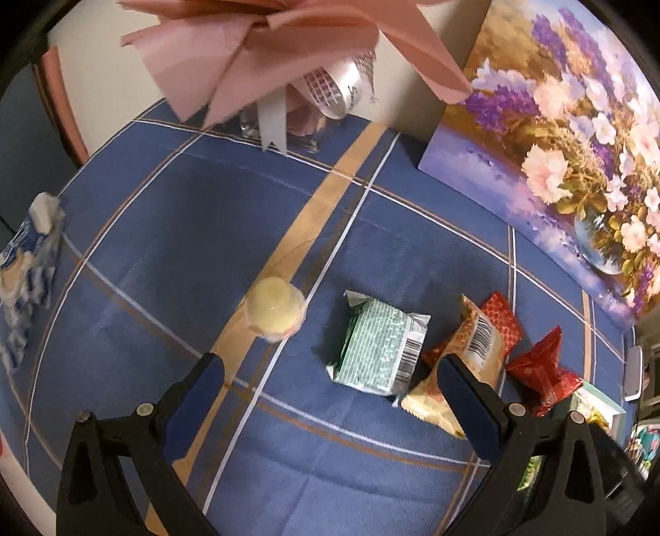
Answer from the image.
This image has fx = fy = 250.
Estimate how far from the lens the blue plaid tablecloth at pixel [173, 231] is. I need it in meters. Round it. around 0.21m
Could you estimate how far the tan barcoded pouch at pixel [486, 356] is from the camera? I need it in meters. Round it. around 0.15m
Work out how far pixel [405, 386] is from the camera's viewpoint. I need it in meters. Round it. around 0.16m
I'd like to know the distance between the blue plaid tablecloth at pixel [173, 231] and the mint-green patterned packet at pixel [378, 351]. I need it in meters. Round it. around 0.21m
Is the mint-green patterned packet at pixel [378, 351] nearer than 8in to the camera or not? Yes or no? yes
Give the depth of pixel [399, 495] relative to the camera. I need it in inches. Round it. around 6in
